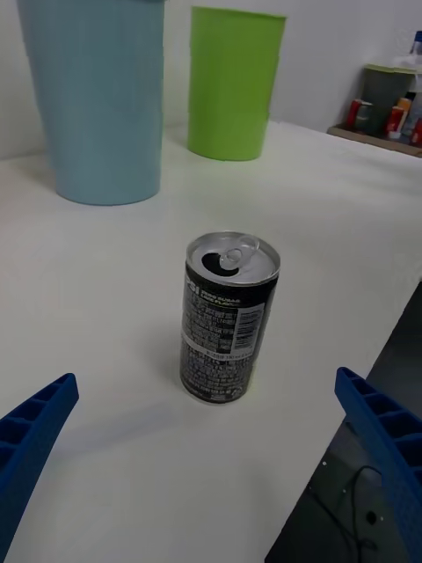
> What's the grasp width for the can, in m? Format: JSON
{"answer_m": 0.049}
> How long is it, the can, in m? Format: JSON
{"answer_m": 0.111}
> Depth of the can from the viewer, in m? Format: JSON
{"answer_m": 0.183}
